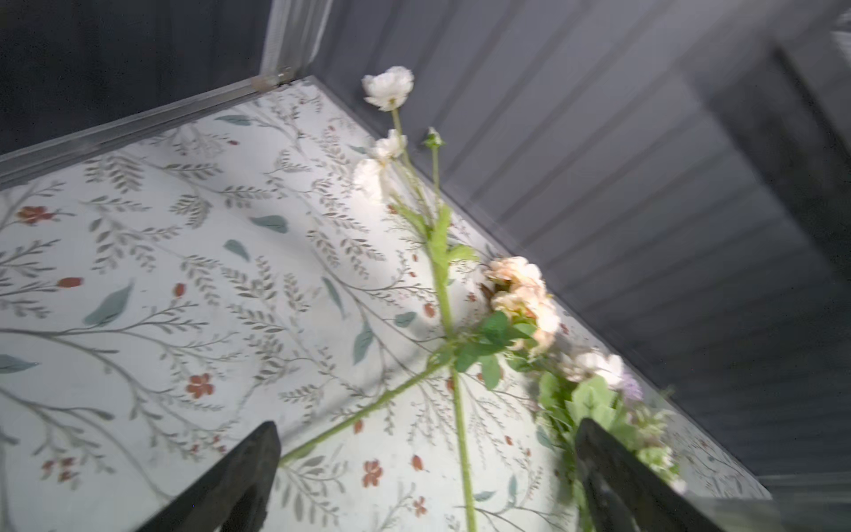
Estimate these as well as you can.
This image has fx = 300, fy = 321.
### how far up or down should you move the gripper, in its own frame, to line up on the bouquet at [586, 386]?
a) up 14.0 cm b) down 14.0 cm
b) down 14.0 cm

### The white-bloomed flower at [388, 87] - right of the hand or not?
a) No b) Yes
a) No

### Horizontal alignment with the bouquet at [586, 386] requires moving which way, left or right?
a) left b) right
b) right

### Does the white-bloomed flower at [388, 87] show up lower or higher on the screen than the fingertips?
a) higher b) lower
a) higher

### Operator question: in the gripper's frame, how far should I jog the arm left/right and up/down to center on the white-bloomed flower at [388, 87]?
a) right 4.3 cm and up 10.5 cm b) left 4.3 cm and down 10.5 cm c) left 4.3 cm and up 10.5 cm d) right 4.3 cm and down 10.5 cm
c) left 4.3 cm and up 10.5 cm

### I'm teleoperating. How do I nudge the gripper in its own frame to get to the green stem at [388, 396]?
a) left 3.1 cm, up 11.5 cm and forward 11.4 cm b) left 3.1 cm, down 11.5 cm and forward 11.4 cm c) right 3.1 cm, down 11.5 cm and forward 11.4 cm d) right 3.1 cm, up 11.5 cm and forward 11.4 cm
b) left 3.1 cm, down 11.5 cm and forward 11.4 cm

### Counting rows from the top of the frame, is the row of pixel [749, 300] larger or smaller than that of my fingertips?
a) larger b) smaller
b) smaller

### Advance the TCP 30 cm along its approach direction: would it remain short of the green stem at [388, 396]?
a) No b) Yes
a) No

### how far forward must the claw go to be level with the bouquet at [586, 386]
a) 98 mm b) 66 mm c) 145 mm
c) 145 mm

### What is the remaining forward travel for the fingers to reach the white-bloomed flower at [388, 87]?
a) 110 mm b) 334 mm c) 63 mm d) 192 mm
b) 334 mm

